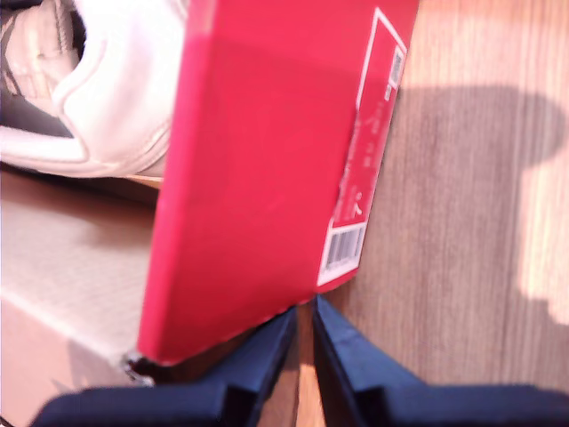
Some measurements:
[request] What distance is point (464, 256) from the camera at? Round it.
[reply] 14 centimeters
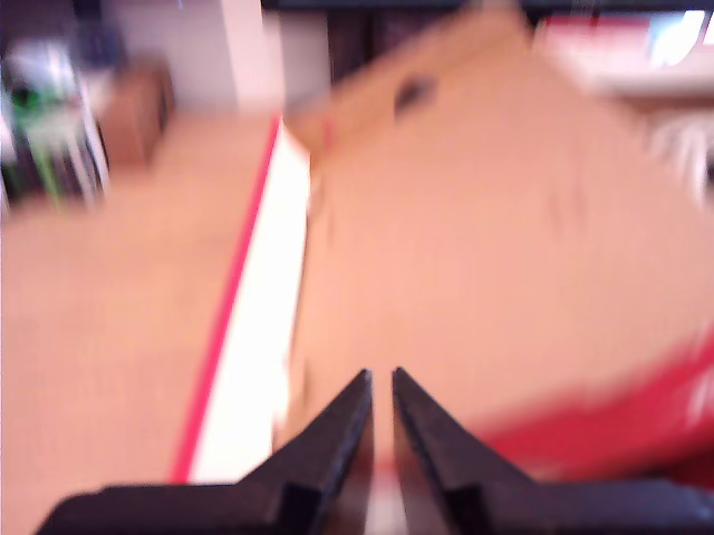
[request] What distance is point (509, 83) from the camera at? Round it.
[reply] 33 centimeters
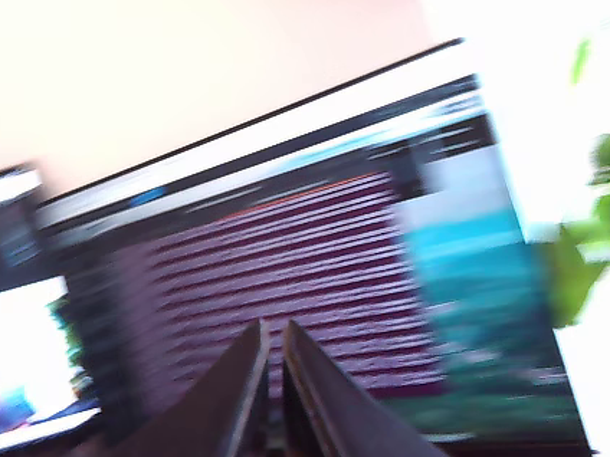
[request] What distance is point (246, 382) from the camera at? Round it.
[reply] 10 centimeters
